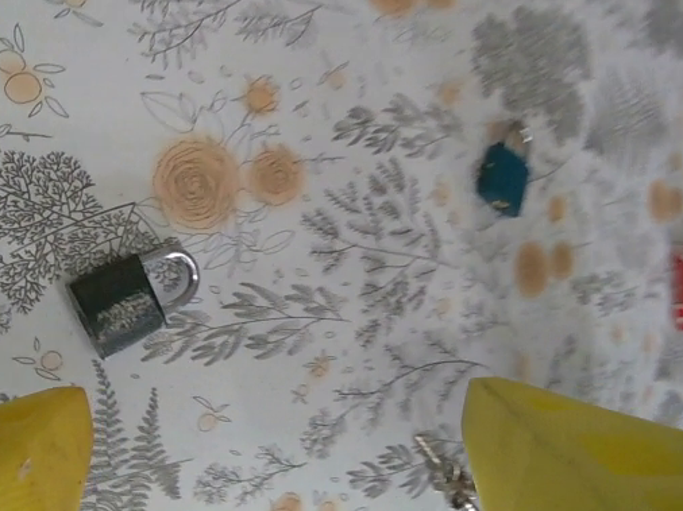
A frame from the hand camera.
If this photo were turned upside down, would the small dark padlock located at [131, 294] show up to the right or left of the blue padlock located at [502, 175]? -> Right
If this photo were flipped left to right, which half would the small dark padlock located at [131, 294] appear in, left or right? -> Right
Measuring distance in pixels from the image's bottom edge, which of the small dark padlock located at [131, 294] or the blue padlock located at [502, 175] is closer? -> The small dark padlock
If pixel size alone were used to judge real size, would that method underestimate or overestimate the small dark padlock located at [131, 294] relative to the blue padlock located at [502, 175]? -> Overestimate
